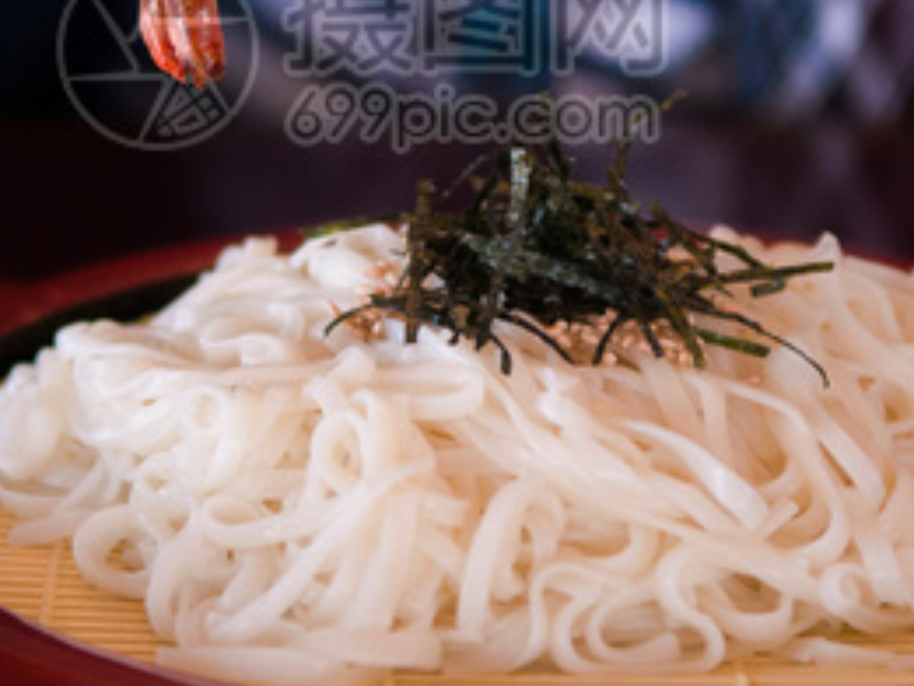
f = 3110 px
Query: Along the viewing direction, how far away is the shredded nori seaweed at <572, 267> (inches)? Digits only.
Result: 23.1
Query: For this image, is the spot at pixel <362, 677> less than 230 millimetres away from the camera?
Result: No
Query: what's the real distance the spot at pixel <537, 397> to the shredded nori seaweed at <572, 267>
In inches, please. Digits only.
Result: 1.3
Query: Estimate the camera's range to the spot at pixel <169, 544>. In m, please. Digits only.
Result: 0.546
